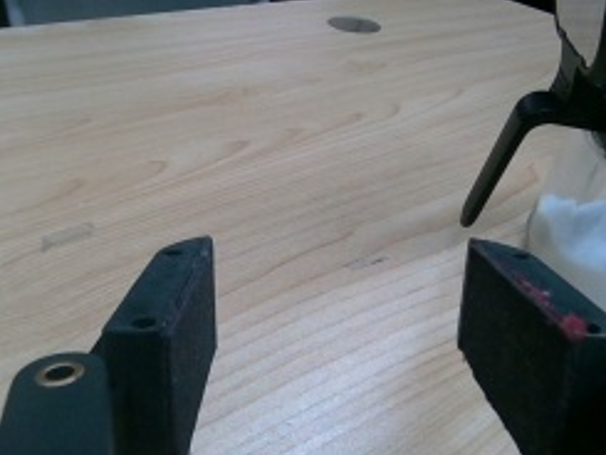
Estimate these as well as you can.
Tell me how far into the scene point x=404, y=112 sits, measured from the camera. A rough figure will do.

0.36 m.

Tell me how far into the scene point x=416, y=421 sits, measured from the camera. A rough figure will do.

0.17 m.

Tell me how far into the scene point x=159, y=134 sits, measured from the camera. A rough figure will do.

0.30 m.

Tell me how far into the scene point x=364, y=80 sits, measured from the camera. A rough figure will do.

0.39 m.

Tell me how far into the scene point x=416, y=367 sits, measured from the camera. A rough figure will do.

0.19 m.

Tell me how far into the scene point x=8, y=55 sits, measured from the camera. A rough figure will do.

0.37 m.

